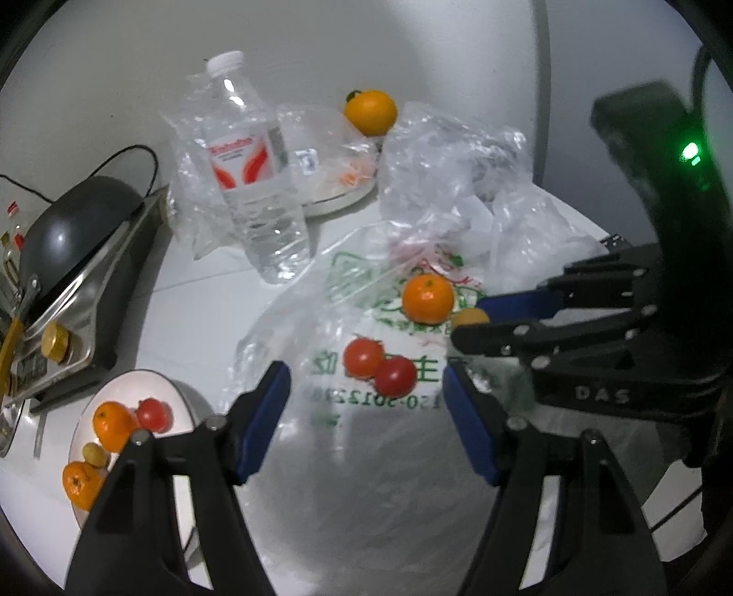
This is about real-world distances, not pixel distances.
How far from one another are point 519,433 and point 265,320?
15.2cm

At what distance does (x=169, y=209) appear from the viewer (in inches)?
11.16

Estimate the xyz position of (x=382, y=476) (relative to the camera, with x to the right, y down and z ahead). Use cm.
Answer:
(1.0, 10.6, 14.1)

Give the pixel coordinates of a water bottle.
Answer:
(257, 184)

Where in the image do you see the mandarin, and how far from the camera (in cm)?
(429, 298), 20.0 cm

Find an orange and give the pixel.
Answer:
(370, 111)

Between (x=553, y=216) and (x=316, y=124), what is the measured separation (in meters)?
0.292

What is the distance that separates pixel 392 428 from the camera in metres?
0.164

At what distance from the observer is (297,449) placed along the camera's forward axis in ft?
0.484

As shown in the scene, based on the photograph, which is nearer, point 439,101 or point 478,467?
point 478,467

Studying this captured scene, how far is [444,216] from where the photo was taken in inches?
7.96

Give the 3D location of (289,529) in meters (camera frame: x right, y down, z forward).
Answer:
(-0.044, 0.136, 0.117)

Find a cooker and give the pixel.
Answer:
[114,279]

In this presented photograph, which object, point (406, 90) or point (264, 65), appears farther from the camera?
point (406, 90)

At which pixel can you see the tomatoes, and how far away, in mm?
[380, 367], 174 mm

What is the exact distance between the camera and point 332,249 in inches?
8.93

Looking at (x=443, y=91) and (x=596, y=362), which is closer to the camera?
(x=596, y=362)

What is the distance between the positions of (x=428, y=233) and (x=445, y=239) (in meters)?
0.015

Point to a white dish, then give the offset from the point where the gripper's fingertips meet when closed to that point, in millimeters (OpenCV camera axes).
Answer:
(339, 202), offset (-31, -152, 208)

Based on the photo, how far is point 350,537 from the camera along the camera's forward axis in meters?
0.114

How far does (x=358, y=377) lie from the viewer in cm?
18.1

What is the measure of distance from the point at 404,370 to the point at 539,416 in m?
0.101

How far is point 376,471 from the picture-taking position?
143 millimetres
